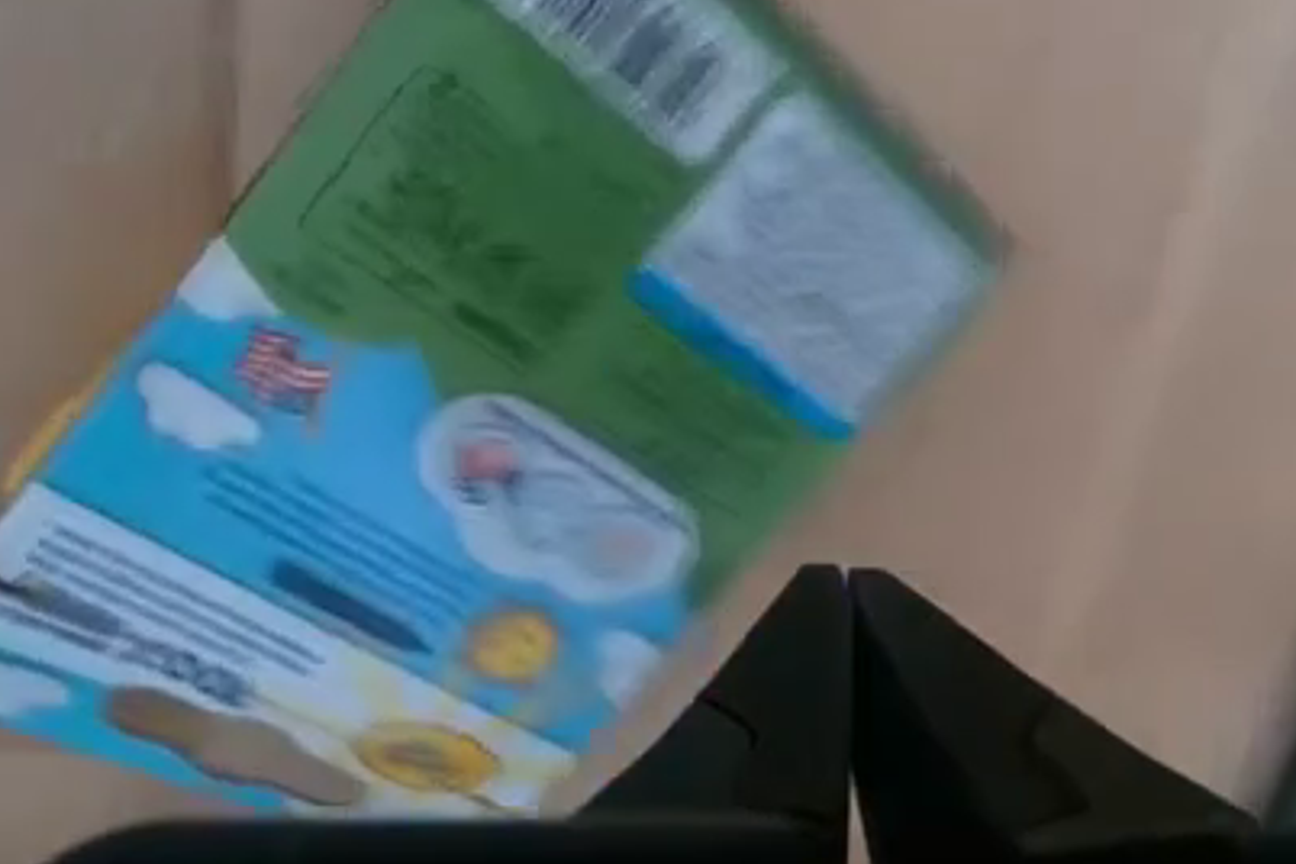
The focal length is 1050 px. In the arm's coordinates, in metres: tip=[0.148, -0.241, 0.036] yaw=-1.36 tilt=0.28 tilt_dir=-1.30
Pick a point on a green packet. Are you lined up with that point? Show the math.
Green packet: pixel (591, 269)
Where the gripper would land: (772, 522)
Error right in the picture ≈ -0.021 m
Error up in the picture ≈ 0.034 m
Picture right, in the arm's axes = (cos(yaw), sin(yaw)) = (cos(-1.36), sin(-1.36)) = (0.209, -0.978)
Picture up, in the arm's axes = (-sin(yaw), cos(yaw)) = (0.978, 0.209)
Move = error right * picture right + error up * picture up = -0.021 * (0.209, -0.978) + 0.034 * (0.978, 0.209) = (0.029, 0.028) m
Target = tip + move = (0.148, -0.241) + (0.029, 0.028) = (0.177, -0.213) m
Distance to move = sqrt(0.029^2 + 0.028^2) = 0.040 m
Lined up (within 0.02 m)? 0.040 >= 0.02, so no
